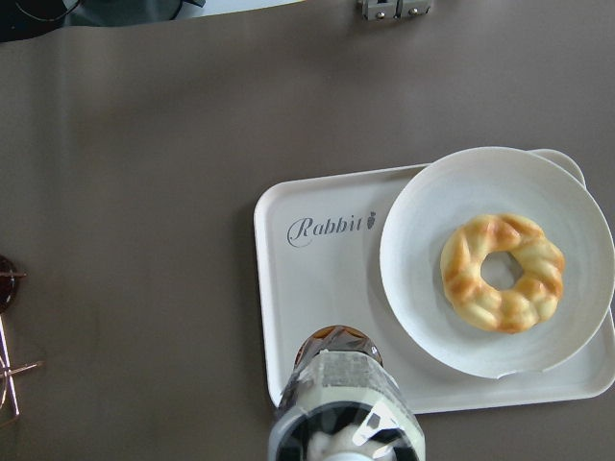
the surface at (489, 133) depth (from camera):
43 centimeters
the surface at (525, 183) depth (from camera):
40 centimeters
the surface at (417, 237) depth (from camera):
41 centimeters
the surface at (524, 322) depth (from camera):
37 centimeters
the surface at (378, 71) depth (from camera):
45 centimeters
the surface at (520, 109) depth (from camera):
43 centimeters
